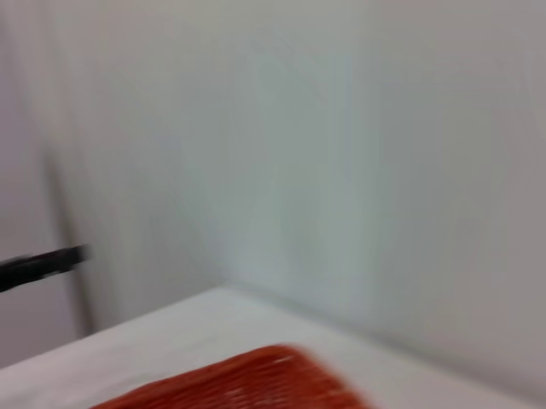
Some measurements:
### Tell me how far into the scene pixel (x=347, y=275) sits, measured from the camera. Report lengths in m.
around 0.609 m

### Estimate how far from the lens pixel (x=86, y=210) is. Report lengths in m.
around 1.159 m

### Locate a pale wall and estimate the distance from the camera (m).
(x=341, y=170), 0.569 m

